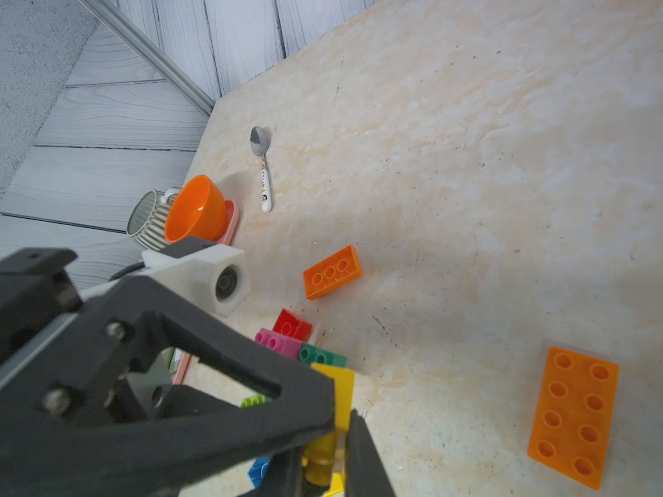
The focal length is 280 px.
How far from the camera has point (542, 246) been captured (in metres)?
0.206

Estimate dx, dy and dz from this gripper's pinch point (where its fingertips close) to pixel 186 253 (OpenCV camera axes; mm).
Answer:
(-74, -53, 52)

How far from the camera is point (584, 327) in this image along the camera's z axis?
17.6cm

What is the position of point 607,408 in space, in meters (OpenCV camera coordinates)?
(0.149, 0.080, 0.149)

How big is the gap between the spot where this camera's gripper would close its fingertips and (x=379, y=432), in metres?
0.149

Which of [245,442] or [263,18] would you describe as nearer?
[245,442]

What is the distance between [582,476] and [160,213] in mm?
535

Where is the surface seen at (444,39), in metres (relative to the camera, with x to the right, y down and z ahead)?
(0.134, -0.230, 0.346)

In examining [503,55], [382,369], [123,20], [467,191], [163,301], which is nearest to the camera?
[163,301]

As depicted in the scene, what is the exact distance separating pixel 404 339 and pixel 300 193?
0.229m

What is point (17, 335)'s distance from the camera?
0.072 metres

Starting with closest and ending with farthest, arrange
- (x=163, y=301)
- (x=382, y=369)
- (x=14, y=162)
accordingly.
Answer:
(x=163, y=301)
(x=382, y=369)
(x=14, y=162)

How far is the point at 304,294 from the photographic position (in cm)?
30.9

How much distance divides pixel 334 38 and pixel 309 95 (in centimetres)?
11.4

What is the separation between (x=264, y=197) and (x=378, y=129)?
0.581ft

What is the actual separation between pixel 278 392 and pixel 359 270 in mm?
196

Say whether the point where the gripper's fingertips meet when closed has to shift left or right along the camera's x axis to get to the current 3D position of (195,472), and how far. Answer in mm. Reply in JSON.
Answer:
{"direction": "left", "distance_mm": 28}

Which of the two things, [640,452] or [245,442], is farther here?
[640,452]

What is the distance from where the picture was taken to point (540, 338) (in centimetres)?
18.4

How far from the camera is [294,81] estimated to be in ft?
1.686

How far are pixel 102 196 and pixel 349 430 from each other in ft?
2.303

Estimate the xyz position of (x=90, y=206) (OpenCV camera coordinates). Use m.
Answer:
(-0.484, -0.079, 0.556)

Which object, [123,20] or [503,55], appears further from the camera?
[123,20]

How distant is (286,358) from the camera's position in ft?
0.279

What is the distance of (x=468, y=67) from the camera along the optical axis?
310 millimetres

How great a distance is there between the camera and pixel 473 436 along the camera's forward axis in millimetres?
182

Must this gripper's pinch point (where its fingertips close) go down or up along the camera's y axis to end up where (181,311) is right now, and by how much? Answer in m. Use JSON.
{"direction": "up", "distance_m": 0.037}
